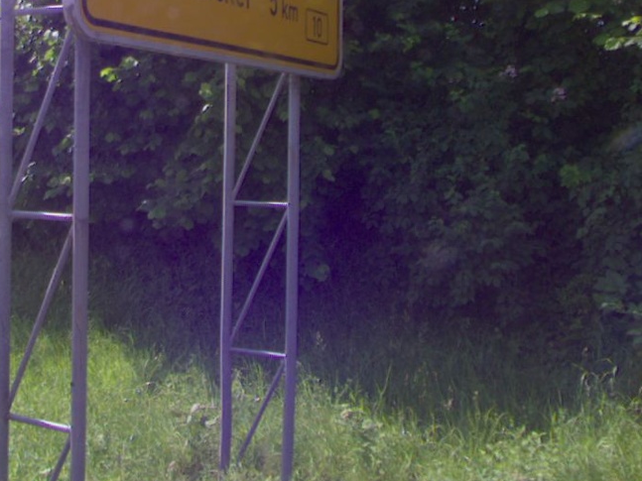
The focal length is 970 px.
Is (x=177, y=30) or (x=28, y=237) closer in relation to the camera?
(x=177, y=30)

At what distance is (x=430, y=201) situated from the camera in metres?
7.60

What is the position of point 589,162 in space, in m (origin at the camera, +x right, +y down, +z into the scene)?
(1.91, -0.58, 7.77)

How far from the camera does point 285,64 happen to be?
16.8 feet

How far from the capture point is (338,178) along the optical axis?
7832mm

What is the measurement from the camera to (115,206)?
8498mm

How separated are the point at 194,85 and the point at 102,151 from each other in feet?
4.16

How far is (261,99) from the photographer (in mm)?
7502

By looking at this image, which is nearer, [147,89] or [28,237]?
[147,89]

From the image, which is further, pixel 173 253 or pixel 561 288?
pixel 173 253

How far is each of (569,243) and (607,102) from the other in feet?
3.46

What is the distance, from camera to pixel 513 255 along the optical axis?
759cm

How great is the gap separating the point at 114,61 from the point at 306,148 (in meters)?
2.06

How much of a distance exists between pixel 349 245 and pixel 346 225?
2.25 feet

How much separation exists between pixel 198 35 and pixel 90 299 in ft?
14.9

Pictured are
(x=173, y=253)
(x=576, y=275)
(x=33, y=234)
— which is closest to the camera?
(x=576, y=275)

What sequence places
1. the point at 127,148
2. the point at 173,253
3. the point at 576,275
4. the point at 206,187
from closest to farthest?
1. the point at 206,187
2. the point at 576,275
3. the point at 127,148
4. the point at 173,253

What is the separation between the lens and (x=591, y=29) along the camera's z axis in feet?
25.9

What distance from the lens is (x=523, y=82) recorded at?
25.9 ft

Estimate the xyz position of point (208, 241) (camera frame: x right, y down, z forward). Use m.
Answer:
(-1.08, 0.02, 9.44)

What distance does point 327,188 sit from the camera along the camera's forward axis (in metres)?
8.21

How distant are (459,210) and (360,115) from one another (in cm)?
106

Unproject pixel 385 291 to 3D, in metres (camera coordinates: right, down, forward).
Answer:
(0.48, 0.38, 8.23)
